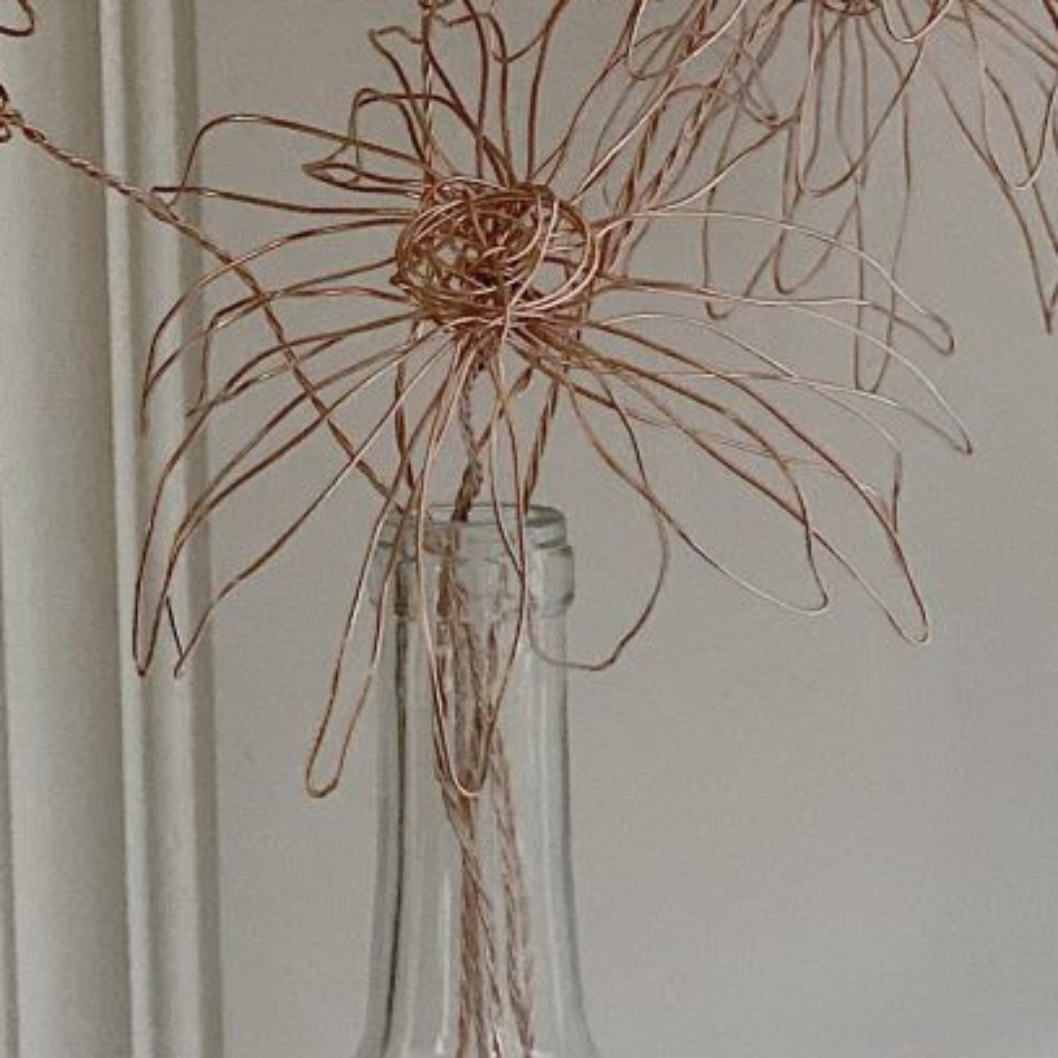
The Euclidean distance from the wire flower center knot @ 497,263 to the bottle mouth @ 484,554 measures 5.9 centimeters.
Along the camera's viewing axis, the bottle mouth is 57.9 centimeters out.
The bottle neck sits 57.9 centimeters from the camera.
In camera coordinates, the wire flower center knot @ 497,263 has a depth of 53.3 centimeters.
